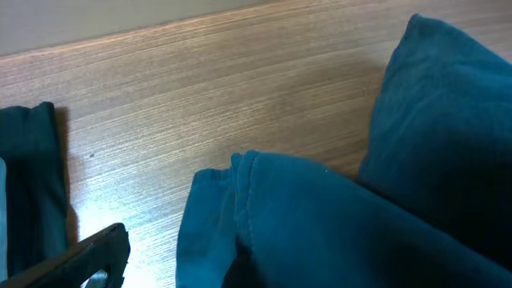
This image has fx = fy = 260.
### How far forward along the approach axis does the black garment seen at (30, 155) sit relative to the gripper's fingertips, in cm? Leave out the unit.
16.1

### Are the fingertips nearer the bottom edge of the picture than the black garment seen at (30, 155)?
yes

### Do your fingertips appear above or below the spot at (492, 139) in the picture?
below

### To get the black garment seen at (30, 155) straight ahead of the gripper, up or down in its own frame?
down

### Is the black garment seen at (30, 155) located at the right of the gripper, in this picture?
no

